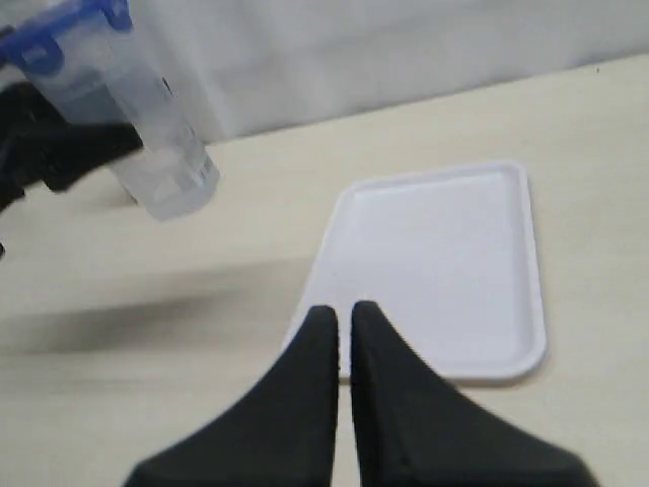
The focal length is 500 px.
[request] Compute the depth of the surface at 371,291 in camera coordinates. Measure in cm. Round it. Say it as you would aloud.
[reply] forty-five centimetres
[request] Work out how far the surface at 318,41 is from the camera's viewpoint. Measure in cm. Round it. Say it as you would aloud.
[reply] seventy-two centimetres
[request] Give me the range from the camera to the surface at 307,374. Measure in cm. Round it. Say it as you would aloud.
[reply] eight centimetres
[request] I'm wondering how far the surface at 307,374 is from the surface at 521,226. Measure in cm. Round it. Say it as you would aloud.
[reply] forty-one centimetres
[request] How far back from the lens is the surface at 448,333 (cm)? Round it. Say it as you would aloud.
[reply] thirty-eight centimetres
